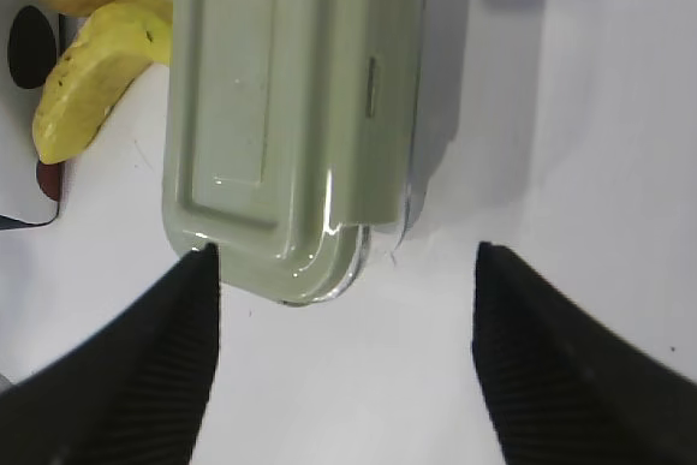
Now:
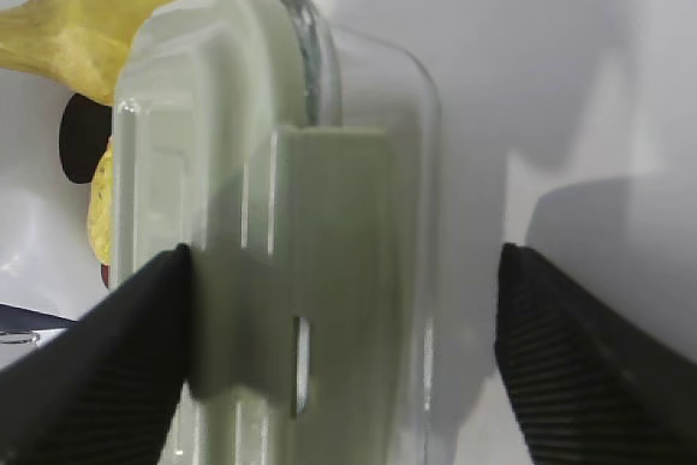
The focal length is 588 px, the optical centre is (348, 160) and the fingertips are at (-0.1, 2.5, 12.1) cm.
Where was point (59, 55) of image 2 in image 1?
out of view
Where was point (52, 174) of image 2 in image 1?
[0, 76]
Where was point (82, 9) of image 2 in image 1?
out of view
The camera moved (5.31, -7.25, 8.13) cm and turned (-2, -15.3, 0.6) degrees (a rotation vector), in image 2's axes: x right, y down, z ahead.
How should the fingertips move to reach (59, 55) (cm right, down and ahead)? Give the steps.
Same point in image 1: out of view, so can't triangulate
Depth by eye ≈ 28.0 cm
Right of the camera ≈ -13.6 cm
Down from the camera ≈ -4.9 cm
Offset = (right, down, depth) - fingertips = (-13.6, -4.9, 28.0) - (-0.1, 2.5, 12.1) = (-13.5, -7.4, 15.9) cm
Is that point where the fingertips would close? no
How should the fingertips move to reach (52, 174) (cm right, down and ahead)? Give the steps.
Same point in image 1: (0, 76)
Lens distortion: small
Without the rotation = (0, 76) rotated by (2, 15.3, -0.6) degrees = (185, 68)
Disparity in x = 185 - 52 = 133 px
Pixels from centre = 185 - 348 = -163 px
Depth = (focal length · move right - pixels from centre · move ahead) / disparity = (588 · 5.31 - (-163) · 8.13) / 133 = (3122.28 - (-1325.19)) / 133 = 4447.47 / 133 = 33.4 cm
Right of the camera ≈ -16.7 cm
Down from the camera ≈ 0.8 cm
Offset = (right, down, depth) - fingertips = (-16.7, 0.8, 33.4) - (-0.1, 2.5, 12.1) = (-16.6, -1.7, 21.3) cm
Is that point where the fingertips would close? no
